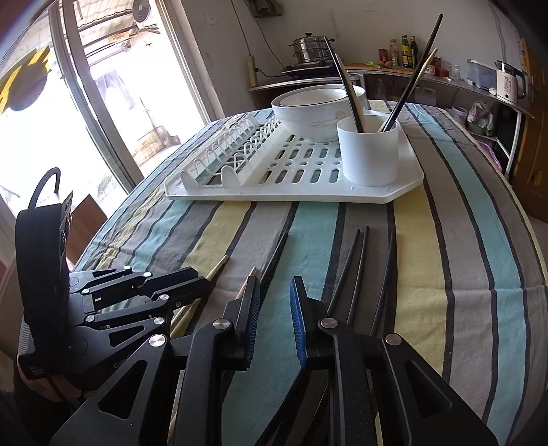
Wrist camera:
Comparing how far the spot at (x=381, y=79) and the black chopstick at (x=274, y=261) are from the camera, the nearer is the black chopstick at (x=274, y=261).
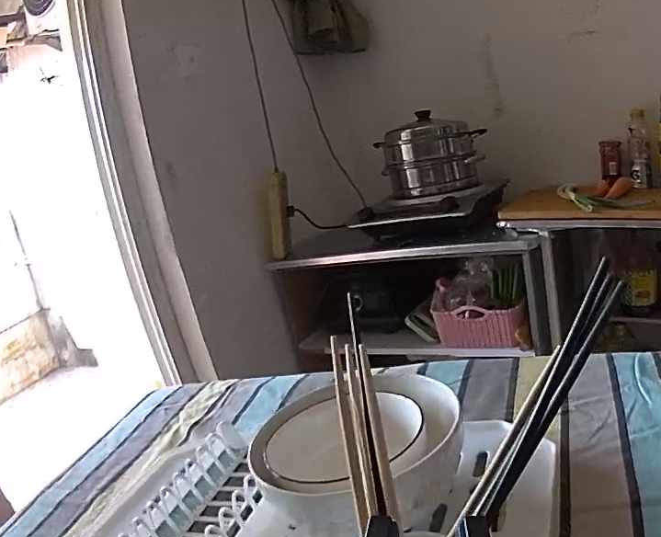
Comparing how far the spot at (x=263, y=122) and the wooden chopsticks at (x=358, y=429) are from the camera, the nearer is the wooden chopsticks at (x=358, y=429).
